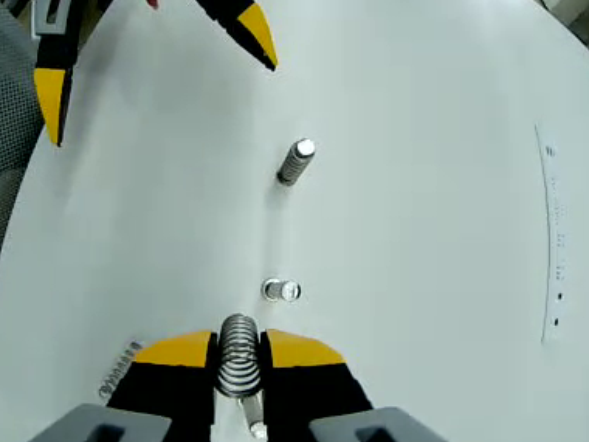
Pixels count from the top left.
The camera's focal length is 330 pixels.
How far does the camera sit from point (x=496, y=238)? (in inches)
Somewhere near 11.8 inches.
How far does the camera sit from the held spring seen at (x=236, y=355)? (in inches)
Somewhere near 4.0 inches.
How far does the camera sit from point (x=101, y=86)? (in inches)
Somewhere near 9.2 inches.
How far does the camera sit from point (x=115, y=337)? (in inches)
Somewhere near 7.9 inches.
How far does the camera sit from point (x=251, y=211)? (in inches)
Somewhere near 9.6 inches.
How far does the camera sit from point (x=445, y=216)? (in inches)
Somewhere near 11.3 inches.
